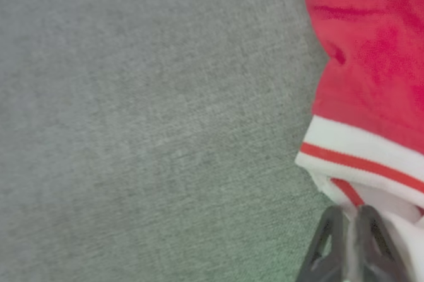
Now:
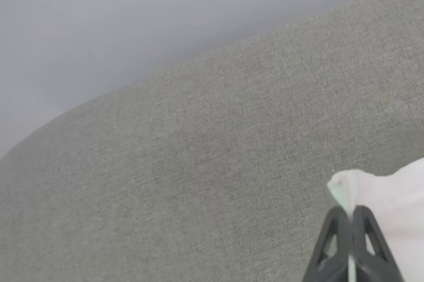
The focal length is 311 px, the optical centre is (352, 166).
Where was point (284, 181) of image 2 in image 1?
[219, 20]
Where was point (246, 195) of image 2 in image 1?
[154, 45]
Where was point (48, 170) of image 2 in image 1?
out of view
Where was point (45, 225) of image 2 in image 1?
out of view
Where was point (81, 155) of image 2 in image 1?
out of view
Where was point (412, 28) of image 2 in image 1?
out of view
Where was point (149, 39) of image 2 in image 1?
out of view
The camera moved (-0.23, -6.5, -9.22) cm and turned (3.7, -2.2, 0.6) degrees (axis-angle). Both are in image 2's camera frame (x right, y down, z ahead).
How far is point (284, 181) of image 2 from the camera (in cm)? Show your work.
Match in image 1: (219, 20)
Lens distortion: small
Without the rotation = (219, 20) rotated by (-3.7, 2.2, -0.6) degrees = (235, 47)
Shift in y = 47 - 181 = -134 px
Pixels from centre = 47 - 166 = -119 px
Depth = (focal length · move down - pixels from centre · move ahead) / shift = (311 · (-6.5) - (-119) · (-9.22)) / (-134) = (-2021.5 - 1097.18) / (-134) = -3118.68 / (-134) = 23.3 cm
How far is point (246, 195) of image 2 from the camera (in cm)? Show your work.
Match in image 1: (154, 45)
Lens distortion: small
Without the rotation = (154, 45) rotated by (-3.7, 2.2, -0.6) degrees = (173, 72)
Shift in y = 72 - 195 = -123 px
Pixels from centre = 72 - 166 = -94 px
Depth = (focal length · move down - pixels from centre · move ahead) / shift = (311 · (-6.5) - (-94) · (-9.22)) / (-123) = (-2021.5 - 866.68) / (-123) = -2888.18 / (-123) = 23.5 cm
